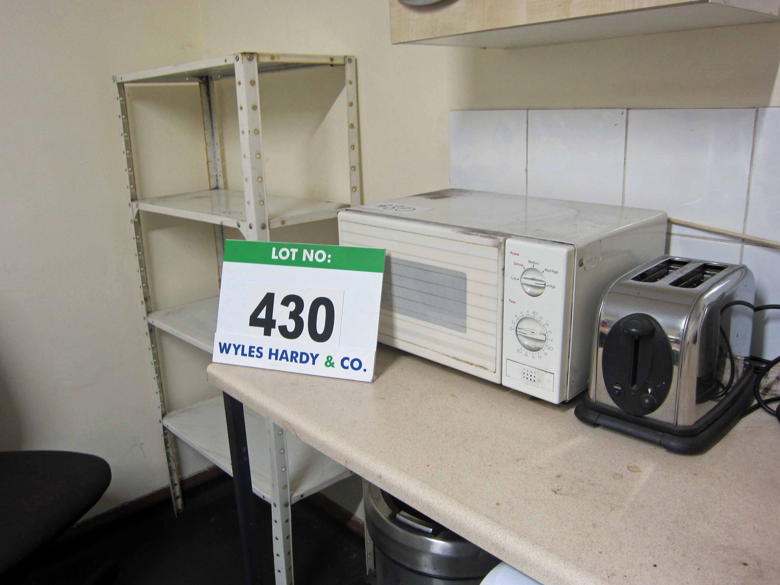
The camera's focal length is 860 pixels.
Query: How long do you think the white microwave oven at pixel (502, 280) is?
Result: ~0.51 meters
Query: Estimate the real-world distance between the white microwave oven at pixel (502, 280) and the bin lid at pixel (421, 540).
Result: ~0.49 meters
